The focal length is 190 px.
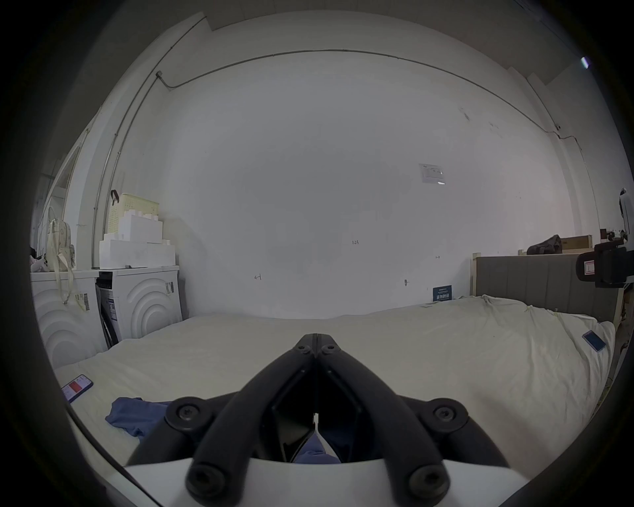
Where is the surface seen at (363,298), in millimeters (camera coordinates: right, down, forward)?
(296, 286, 1172)

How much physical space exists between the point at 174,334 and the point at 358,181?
4.653ft

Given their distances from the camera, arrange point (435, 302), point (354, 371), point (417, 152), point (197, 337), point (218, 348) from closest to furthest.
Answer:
point (354, 371) → point (218, 348) → point (197, 337) → point (435, 302) → point (417, 152)

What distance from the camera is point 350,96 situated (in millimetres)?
1219

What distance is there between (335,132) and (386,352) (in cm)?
141.9

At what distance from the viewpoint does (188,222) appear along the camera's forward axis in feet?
4.02

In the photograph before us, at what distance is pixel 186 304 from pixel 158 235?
57.8 cm

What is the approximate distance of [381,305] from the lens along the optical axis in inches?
45.94

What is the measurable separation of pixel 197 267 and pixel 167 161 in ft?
3.66

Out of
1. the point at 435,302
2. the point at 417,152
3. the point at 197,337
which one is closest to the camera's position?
the point at 197,337

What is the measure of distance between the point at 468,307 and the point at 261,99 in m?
2.21

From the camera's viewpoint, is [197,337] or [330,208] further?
[330,208]

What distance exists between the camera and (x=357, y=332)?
0.83 m

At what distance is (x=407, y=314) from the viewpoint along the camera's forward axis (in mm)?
977

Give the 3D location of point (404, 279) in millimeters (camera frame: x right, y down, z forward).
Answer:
(583, 172, 1171)

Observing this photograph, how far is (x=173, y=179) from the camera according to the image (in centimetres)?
124.0

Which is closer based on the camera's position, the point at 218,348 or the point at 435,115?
the point at 218,348

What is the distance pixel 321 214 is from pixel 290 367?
116.7 cm

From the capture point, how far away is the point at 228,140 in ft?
4.04

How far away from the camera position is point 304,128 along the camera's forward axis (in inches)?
47.95

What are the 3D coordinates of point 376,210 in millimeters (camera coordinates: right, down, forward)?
(395, -290, 1191)

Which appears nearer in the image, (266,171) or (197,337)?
(197,337)

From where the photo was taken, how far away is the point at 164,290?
930 mm
